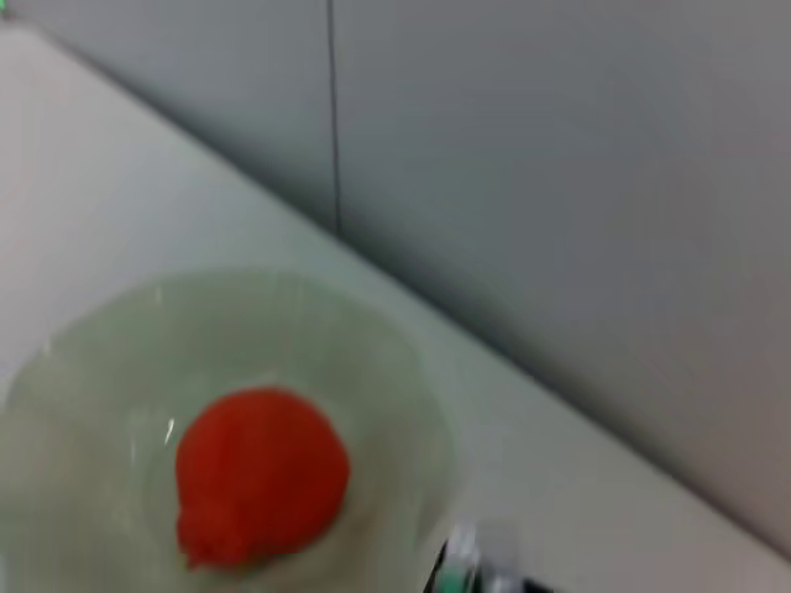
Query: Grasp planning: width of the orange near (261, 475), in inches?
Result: ~3.2 inches
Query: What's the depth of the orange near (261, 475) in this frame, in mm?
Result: ~341 millimeters
